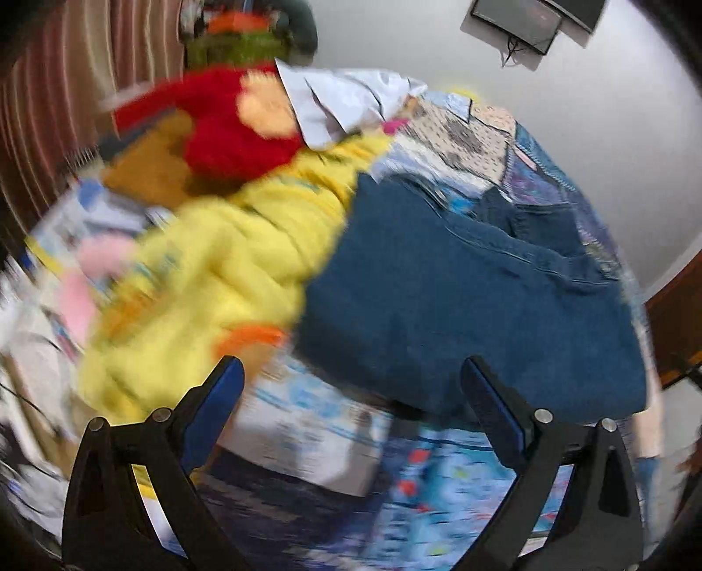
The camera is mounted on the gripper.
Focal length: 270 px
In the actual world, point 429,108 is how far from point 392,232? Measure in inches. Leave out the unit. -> 17.7
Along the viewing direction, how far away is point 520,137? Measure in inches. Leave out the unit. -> 20.8
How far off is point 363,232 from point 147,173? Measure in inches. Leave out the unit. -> 15.8
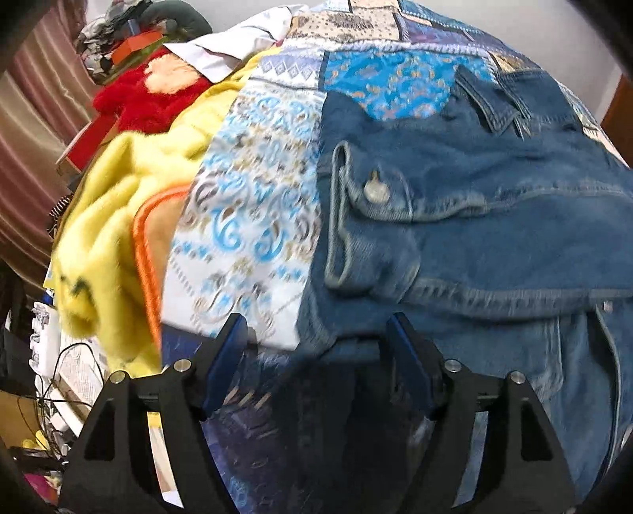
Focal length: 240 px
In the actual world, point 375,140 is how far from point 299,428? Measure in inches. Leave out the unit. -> 8.9
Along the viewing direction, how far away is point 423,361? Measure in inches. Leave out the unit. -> 2.9
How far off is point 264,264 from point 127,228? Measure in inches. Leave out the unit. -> 3.6
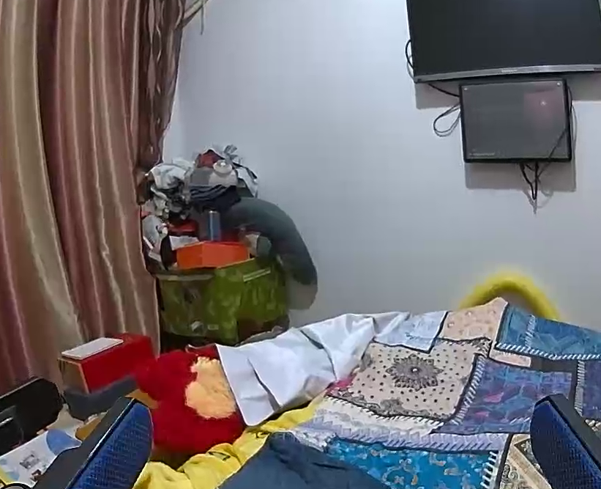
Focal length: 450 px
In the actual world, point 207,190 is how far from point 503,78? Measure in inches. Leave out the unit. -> 50.9
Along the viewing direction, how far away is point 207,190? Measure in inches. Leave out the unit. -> 76.4
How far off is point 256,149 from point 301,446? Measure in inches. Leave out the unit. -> 70.7
